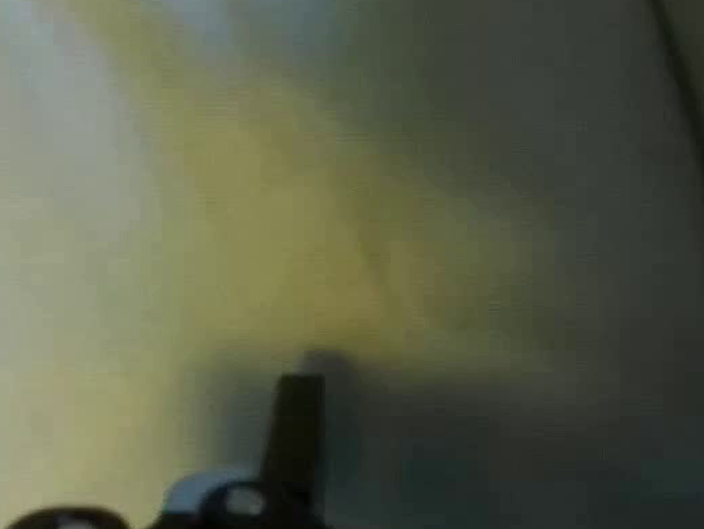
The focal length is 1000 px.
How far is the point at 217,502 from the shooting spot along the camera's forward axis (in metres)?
0.117

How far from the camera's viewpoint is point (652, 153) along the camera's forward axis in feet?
0.544

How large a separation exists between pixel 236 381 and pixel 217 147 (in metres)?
0.044

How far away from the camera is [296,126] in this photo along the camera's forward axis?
0.185m

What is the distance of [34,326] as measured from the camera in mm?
204

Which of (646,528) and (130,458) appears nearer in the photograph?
(646,528)

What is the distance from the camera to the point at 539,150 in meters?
0.170

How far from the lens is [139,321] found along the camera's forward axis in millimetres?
196

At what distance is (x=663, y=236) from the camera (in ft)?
0.539

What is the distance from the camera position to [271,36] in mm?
189

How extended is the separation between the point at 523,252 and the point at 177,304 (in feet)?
0.223

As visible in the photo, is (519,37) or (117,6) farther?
(117,6)

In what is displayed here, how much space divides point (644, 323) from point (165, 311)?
0.295ft

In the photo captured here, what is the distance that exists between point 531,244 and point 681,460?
0.043 meters

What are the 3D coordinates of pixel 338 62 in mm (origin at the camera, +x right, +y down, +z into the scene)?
(-2, -36, 182)

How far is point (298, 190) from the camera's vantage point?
184 mm

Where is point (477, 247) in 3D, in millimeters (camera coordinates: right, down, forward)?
(22, -3, 172)

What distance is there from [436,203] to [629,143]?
0.111ft

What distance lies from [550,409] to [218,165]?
0.252 ft

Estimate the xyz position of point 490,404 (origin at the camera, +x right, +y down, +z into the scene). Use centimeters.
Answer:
(2.4, 2.4, 17.1)
